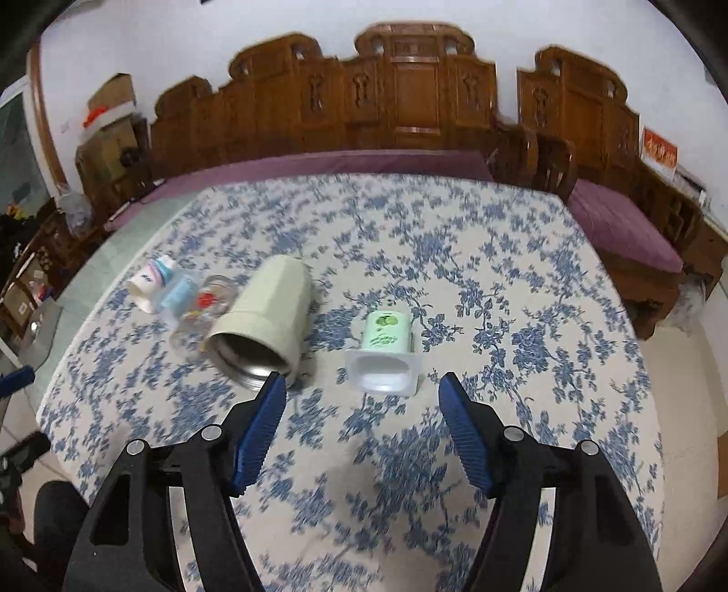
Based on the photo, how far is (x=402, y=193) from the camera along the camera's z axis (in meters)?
0.537

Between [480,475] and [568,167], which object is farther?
[568,167]

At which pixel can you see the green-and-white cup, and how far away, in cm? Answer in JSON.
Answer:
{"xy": [385, 353], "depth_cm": 22.9}

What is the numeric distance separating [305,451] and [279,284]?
162 mm

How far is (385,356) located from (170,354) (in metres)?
0.289

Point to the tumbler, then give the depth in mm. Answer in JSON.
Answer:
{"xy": [264, 318], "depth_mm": 227}

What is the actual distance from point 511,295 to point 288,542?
369mm

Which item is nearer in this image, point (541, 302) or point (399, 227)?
point (541, 302)

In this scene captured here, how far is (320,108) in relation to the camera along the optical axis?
3.493 ft

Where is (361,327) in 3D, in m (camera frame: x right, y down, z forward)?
(-0.001, 0.023, 0.316)

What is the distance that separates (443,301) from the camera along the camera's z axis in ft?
1.086

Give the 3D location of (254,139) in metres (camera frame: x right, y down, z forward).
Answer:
(-0.569, -0.884, 1.211)

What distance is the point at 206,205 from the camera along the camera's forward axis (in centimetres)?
62.2

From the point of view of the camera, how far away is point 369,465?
0.213 meters

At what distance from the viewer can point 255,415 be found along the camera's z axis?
0.275 feet

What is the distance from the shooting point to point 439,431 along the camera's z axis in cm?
22.7

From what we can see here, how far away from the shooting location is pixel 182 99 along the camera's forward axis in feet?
3.597

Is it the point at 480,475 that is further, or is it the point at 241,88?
the point at 241,88

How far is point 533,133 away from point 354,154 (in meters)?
0.763
